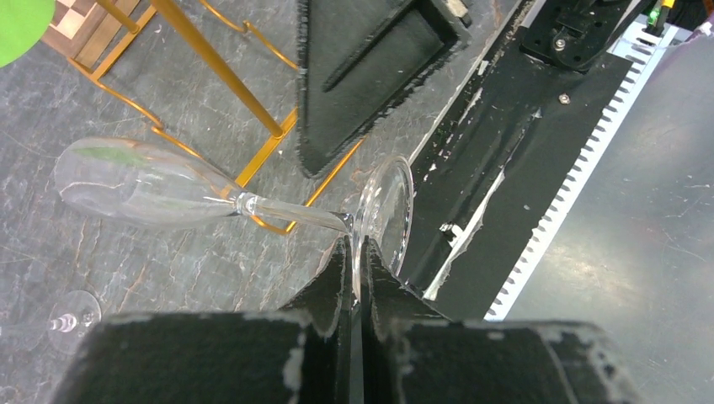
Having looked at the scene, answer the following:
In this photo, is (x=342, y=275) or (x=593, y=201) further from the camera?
(x=593, y=201)

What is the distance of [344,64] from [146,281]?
1.234 feet

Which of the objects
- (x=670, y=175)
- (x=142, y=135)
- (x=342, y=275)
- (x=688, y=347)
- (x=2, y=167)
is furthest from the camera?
(x=2, y=167)

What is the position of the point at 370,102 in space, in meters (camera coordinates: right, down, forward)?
(0.003, -0.040, 0.142)

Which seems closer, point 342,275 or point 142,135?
point 342,275

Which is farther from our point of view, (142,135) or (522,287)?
(142,135)

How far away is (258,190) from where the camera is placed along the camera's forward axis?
392mm

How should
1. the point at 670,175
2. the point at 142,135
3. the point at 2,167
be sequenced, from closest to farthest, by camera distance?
the point at 670,175, the point at 142,135, the point at 2,167

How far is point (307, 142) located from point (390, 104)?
0.04m

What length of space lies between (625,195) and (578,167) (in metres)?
0.05

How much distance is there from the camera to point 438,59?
0.13 m

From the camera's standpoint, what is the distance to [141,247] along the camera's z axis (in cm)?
40.8

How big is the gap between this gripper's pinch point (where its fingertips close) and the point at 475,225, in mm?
217

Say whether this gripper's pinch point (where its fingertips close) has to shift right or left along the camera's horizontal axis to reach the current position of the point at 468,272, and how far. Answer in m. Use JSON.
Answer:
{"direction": "right", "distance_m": 0.098}

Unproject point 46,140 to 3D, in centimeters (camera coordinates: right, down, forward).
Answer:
(-40.7, -8.1, 46.4)

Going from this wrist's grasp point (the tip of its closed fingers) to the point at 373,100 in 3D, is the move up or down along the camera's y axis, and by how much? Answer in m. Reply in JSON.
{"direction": "up", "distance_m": 0.058}

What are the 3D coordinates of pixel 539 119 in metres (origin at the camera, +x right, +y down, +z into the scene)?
(0.168, -0.080, 0.347)

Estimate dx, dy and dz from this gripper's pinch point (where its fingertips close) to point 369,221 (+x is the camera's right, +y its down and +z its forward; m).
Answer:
(0.005, -0.010, 0.015)

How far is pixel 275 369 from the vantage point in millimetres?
31

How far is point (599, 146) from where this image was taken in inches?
13.08

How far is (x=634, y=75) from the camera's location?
0.34m

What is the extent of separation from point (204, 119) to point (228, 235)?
0.14 meters

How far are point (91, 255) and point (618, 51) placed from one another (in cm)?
60.0

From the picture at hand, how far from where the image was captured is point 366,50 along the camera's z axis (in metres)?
0.14

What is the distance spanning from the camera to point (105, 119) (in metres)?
0.45

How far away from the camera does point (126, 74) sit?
460 millimetres

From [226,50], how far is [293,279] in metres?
0.28
